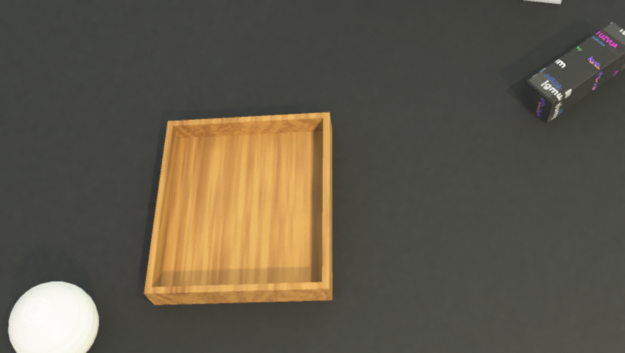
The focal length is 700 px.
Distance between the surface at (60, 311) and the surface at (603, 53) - 30.0 cm
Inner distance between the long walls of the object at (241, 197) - 8.3 cm
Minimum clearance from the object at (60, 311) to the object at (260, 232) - 2.3 cm
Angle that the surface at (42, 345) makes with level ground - 48°
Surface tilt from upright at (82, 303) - 27°
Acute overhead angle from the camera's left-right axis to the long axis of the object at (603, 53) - 35°
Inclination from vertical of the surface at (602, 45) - 90°
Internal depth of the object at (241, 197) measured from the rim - 1.3 cm
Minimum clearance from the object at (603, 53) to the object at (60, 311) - 24.6 cm
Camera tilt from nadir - 30°
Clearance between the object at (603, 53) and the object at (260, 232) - 10.5 cm
